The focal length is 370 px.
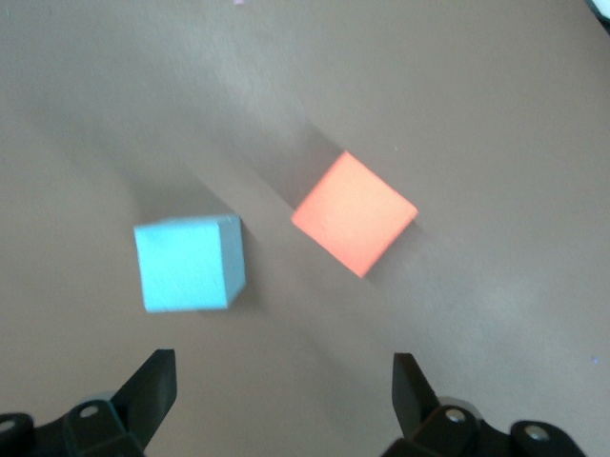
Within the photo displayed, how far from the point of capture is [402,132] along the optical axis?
29.4 centimetres

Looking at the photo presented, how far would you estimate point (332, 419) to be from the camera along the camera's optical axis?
33.8 centimetres

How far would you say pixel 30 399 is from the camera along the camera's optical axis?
1.116ft

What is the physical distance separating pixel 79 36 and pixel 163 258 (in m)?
0.192

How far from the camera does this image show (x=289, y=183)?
30.3cm

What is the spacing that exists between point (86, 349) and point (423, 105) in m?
0.360

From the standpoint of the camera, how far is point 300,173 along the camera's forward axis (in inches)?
11.86

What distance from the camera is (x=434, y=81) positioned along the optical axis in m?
0.287

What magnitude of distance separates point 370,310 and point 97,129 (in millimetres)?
272

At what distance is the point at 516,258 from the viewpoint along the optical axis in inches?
12.18

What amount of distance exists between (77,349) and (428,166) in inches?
13.64

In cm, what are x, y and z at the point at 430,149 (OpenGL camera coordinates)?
(9.8, 6.6, -29.6)

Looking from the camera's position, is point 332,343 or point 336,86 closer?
point 336,86

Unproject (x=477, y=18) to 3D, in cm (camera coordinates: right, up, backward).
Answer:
(12.9, 16.3, -27.9)

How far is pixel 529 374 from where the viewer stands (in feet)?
1.072

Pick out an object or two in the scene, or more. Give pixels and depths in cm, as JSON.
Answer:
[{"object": "loose light blue block", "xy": [189, 264], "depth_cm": 25.3}, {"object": "orange cube", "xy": [353, 212], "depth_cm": 24.5}]

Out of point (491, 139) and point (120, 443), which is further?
point (491, 139)

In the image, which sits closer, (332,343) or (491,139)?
(491,139)
